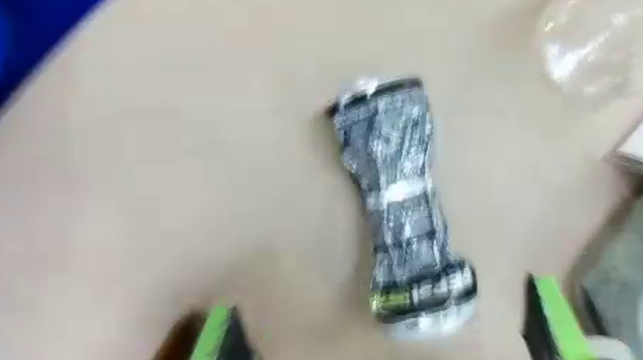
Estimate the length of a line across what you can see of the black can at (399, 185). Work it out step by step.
Actual size ≈ 12.8 cm
Endpoints: (375, 79), (432, 332)
Size in the image = √((432 − 375)² + (332 − 79)²) = 259 px
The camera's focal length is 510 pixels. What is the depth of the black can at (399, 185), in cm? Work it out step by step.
Depth = focal length × actual size / size in the image = 510 × 12.8 / 259 = 25.2 cm
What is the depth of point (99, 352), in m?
0.27
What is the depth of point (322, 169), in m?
0.29
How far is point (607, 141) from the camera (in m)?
0.31
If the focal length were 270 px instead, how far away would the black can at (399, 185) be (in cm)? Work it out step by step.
Depth = focal length × actual size / size in the image = 270 × 12.8 / 259 = 13.3 cm
